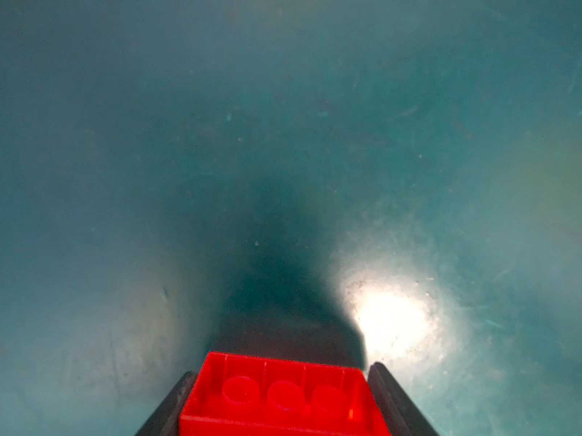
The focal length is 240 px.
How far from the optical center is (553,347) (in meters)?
0.11

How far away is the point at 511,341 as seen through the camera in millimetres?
105

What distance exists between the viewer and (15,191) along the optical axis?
0.09m

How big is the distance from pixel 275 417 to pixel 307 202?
6.4 centimetres

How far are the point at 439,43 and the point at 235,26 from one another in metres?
0.07

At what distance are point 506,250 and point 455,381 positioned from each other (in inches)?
2.18

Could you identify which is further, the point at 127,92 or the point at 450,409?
the point at 450,409

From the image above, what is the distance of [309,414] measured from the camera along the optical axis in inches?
2.74

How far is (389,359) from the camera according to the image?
0.337 ft

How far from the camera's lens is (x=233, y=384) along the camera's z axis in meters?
0.07

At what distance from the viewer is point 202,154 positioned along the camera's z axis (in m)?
0.09

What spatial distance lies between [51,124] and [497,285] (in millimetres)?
177

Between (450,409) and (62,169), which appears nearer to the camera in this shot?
(62,169)

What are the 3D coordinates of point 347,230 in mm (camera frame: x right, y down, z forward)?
(21, 5, 95)

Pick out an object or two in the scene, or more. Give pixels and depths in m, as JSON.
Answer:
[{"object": "red brick", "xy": [284, 400], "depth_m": 0.071}]

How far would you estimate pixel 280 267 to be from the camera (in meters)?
0.10

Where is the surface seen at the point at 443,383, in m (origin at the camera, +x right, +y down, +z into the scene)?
(0.065, 0.067, 0.106)
